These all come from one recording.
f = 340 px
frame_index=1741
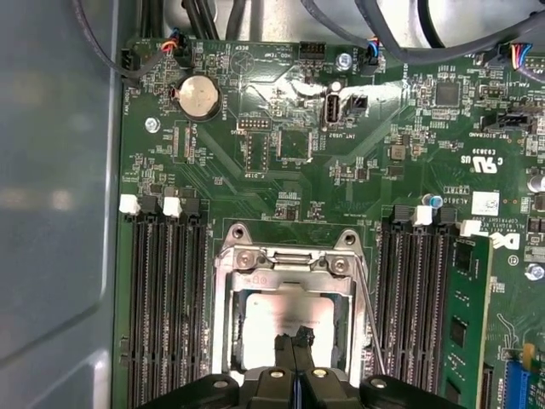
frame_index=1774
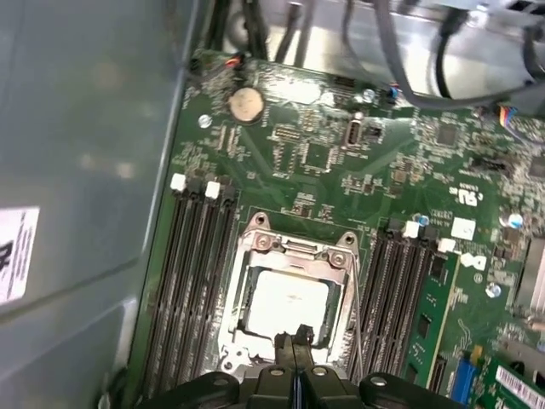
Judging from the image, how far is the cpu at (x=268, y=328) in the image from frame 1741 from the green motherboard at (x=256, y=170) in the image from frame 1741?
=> Estimated: 78 mm.
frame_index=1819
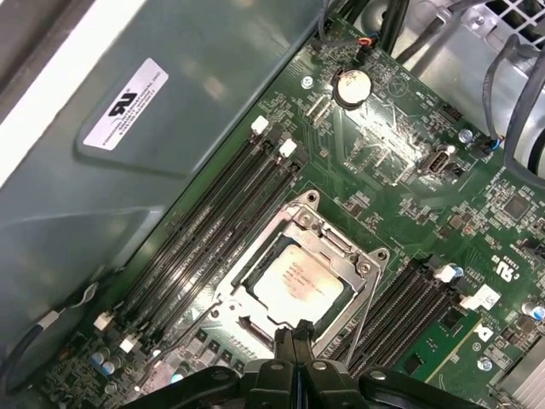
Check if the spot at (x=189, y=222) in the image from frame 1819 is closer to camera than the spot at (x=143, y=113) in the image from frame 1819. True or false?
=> False.
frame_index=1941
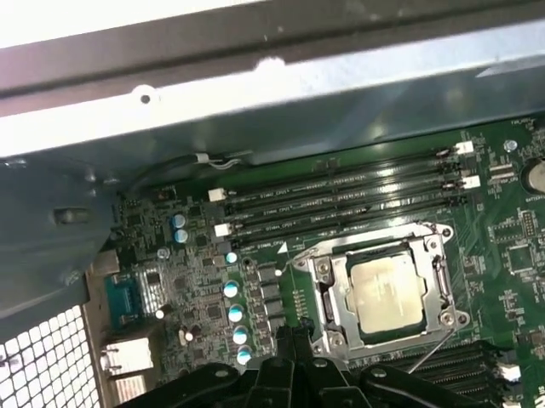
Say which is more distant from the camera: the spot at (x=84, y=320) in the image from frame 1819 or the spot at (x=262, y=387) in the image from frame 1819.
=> That's the spot at (x=84, y=320) in the image from frame 1819.
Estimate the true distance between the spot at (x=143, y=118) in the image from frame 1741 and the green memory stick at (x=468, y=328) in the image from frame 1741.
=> It's about 182 mm.
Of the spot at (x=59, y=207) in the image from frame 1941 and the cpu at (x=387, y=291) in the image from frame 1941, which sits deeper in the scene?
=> Farther: the cpu at (x=387, y=291) in the image from frame 1941
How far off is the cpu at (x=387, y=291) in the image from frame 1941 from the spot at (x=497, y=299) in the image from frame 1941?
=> 75 mm or so.
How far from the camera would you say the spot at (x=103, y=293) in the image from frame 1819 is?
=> Depth: 212 mm.
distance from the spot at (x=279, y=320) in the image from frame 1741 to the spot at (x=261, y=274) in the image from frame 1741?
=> I get 24 mm.
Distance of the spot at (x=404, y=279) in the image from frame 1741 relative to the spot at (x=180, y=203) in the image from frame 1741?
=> About 116 mm.
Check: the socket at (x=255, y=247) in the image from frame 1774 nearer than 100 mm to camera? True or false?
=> False.
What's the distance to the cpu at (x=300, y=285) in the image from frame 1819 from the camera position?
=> About 201 mm from the camera.
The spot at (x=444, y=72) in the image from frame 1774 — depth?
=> It's about 215 mm away.
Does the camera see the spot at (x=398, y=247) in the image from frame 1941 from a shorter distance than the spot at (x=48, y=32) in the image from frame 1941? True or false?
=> False.
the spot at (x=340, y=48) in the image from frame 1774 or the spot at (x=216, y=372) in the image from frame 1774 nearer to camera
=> It's the spot at (x=216, y=372) in the image from frame 1774.
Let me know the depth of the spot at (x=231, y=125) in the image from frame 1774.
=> The spot at (x=231, y=125) in the image from frame 1774 sits about 209 mm away.
